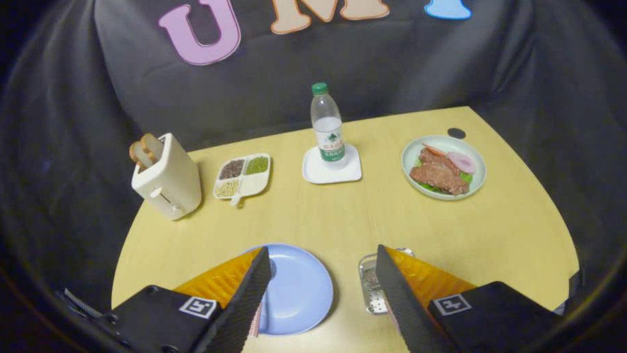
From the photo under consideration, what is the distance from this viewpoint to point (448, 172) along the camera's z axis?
1.286 ft

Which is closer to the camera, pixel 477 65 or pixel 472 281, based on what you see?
pixel 472 281

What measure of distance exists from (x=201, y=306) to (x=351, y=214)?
39.2cm

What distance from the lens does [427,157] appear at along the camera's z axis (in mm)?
450

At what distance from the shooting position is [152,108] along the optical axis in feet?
2.235

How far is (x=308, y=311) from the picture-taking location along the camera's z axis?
30.4 centimetres

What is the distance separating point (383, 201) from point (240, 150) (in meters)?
0.468

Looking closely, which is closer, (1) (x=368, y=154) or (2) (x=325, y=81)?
(1) (x=368, y=154)

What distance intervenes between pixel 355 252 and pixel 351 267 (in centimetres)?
3.5

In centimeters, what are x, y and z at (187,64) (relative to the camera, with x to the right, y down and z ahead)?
(-42.6, -41.1, 56.1)

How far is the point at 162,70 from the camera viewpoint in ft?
1.846

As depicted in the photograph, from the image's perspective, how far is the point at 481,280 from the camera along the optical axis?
26.2 cm

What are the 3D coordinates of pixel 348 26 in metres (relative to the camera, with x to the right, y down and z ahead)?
(0.089, -0.474, 0.479)

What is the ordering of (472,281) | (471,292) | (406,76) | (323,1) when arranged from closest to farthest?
(471,292)
(472,281)
(323,1)
(406,76)

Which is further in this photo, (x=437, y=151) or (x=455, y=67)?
(x=455, y=67)

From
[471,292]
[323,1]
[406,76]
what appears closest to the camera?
[471,292]

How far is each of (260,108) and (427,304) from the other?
2.471ft

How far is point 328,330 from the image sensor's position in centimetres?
28.0

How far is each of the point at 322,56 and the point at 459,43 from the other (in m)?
0.441

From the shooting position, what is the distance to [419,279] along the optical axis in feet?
0.313

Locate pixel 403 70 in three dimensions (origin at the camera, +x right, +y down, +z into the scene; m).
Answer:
(0.274, -0.371, 0.575)

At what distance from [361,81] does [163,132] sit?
0.817 m

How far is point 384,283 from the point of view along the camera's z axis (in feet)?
0.405
